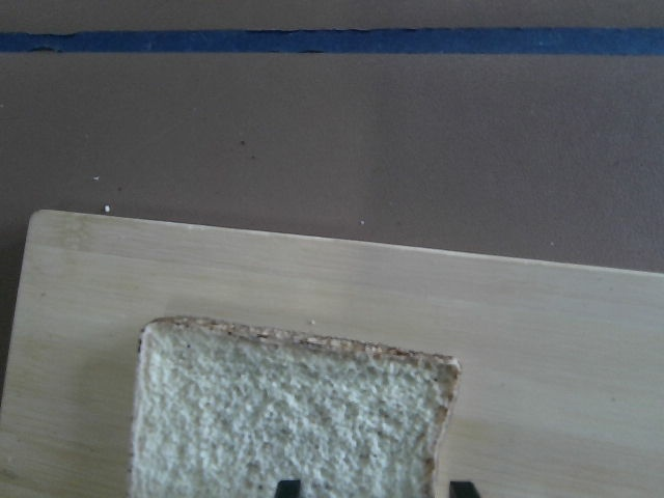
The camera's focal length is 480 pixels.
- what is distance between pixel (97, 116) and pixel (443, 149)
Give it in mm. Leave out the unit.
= 157
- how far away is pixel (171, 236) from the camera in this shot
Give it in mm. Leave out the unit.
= 194
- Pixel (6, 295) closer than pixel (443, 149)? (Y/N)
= N.
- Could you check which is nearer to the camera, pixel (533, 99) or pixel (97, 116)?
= pixel (533, 99)
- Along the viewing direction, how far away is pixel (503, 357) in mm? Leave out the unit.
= 162
